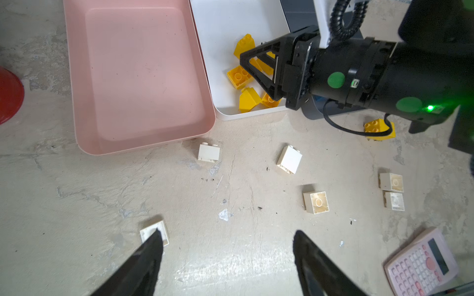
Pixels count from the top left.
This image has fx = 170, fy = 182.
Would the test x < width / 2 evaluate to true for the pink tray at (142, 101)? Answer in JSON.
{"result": "yes"}
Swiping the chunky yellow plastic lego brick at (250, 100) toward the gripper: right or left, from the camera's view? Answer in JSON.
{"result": "left"}
